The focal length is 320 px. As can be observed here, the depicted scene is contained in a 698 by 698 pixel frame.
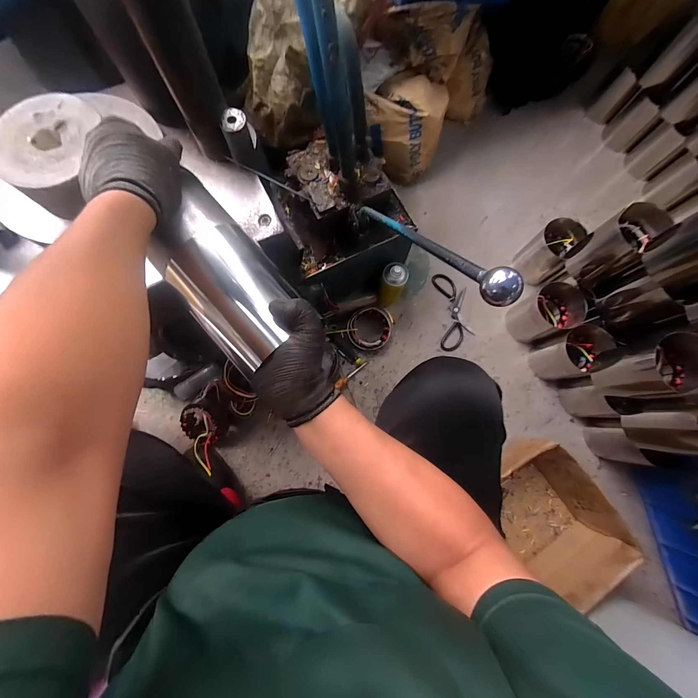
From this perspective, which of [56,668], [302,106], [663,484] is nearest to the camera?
[56,668]

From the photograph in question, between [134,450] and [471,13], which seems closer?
[134,450]

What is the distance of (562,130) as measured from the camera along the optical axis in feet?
3.58

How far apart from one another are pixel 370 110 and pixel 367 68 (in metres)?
0.11

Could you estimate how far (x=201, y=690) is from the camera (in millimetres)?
196

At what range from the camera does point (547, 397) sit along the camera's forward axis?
0.89m

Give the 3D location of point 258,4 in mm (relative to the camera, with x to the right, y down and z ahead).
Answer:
(-157, -602, 553)

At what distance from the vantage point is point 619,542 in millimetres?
698

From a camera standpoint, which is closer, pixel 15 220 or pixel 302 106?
pixel 15 220

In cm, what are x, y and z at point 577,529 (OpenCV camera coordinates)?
(54.8, 43.4, 77.0)

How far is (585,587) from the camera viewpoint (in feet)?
2.27

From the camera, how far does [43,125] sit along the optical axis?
423 millimetres

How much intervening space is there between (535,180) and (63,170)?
1181 mm

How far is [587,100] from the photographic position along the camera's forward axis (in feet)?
3.43

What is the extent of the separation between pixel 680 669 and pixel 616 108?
4.619 ft

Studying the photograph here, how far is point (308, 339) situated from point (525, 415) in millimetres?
767

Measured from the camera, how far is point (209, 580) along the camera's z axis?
30.5 cm

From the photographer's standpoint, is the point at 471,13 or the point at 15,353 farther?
the point at 471,13

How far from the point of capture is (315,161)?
617mm

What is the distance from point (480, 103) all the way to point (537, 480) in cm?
117.8

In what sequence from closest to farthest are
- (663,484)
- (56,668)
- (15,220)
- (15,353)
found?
(56,668)
(15,353)
(15,220)
(663,484)

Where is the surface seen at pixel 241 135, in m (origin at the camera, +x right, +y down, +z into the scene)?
(-0.159, -0.315, 0.470)

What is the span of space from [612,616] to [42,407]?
0.88m
